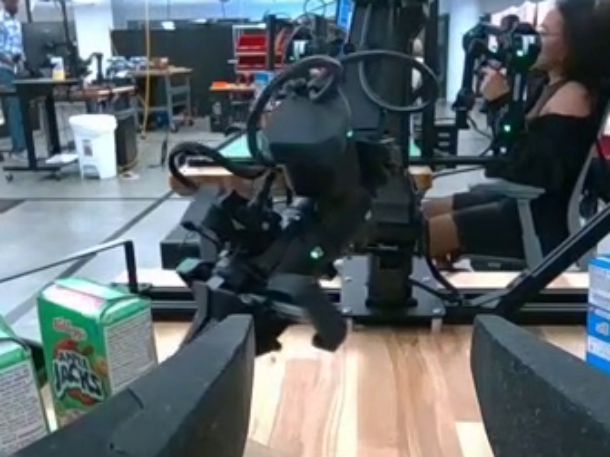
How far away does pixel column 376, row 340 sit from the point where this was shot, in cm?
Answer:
69.1
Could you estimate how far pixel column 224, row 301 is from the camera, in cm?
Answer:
43.1
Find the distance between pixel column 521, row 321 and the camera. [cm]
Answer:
72.0
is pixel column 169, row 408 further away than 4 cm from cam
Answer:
yes
